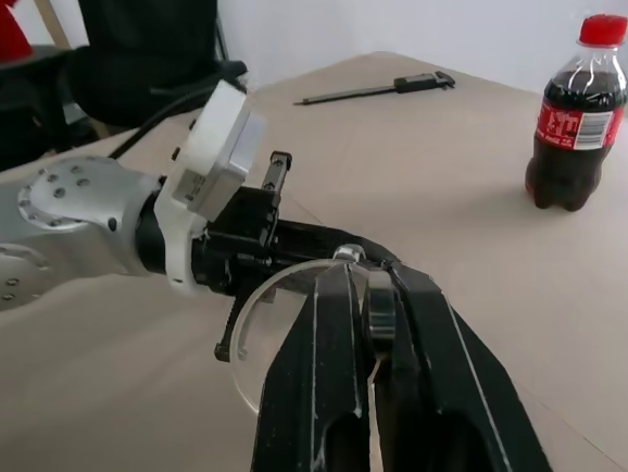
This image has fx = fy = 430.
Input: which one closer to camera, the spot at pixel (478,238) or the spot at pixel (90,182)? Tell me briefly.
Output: Going with the spot at pixel (90,182).
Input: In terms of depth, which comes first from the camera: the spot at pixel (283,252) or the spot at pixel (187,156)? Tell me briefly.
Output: The spot at pixel (187,156) is nearer.
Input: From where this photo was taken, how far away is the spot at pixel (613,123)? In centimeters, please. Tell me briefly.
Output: Looks like 31.7 cm.
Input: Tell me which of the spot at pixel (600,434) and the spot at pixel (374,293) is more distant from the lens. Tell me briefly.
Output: The spot at pixel (600,434) is the more distant one.
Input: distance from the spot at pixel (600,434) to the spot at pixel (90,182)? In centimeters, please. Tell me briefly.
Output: Roughly 30.7 cm in a straight line.
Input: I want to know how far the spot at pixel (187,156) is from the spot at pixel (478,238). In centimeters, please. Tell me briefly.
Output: Around 26.6 cm, point to point.
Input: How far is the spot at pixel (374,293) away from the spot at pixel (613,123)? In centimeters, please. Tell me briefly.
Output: About 33.7 cm, straight-line.
